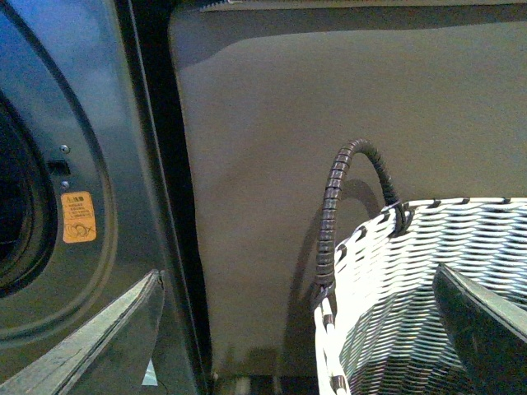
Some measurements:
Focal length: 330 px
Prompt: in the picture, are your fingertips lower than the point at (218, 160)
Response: Yes.

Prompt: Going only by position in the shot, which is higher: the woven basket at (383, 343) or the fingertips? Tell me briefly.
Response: In the shot, the fingertips appear higher than the woven basket at (383, 343).

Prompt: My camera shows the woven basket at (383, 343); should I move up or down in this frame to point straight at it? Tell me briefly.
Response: It's down.

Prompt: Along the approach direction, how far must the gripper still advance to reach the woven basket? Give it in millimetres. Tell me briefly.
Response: 188 millimetres ahead.

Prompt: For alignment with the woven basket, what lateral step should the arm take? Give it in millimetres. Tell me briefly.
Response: About 141 millimetres to the right, I think.

